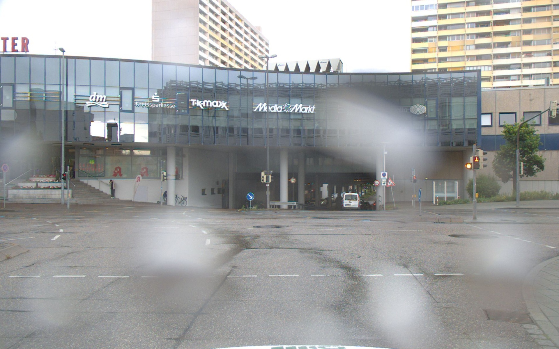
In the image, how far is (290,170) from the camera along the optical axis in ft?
188

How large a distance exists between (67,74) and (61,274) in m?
36.7

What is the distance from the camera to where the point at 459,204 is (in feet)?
127

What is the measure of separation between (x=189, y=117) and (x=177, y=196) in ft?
28.8

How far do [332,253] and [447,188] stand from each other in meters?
40.9

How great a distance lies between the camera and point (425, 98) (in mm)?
45777

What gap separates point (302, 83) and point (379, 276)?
39.3m

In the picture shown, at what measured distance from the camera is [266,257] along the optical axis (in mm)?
9985

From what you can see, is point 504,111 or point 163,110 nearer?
point 163,110

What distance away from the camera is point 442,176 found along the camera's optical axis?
172 ft

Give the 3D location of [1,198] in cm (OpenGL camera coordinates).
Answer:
(-2432, -217, -4037)

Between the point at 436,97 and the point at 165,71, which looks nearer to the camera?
the point at 165,71

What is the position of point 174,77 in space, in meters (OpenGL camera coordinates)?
(-9.90, 8.12, -42.45)

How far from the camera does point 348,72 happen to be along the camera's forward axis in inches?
1818

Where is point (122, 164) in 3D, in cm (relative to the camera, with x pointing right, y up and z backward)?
(-1577, 65, -4584)

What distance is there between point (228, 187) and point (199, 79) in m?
17.9

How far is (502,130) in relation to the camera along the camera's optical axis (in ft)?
153

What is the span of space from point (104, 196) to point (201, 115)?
38.4 feet

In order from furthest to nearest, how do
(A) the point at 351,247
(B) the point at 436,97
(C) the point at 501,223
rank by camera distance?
(B) the point at 436,97 → (C) the point at 501,223 → (A) the point at 351,247

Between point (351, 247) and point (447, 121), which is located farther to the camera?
point (447, 121)

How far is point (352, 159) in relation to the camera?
181 ft

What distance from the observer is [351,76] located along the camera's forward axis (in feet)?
152

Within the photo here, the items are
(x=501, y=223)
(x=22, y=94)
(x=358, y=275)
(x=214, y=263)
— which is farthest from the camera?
(x=22, y=94)
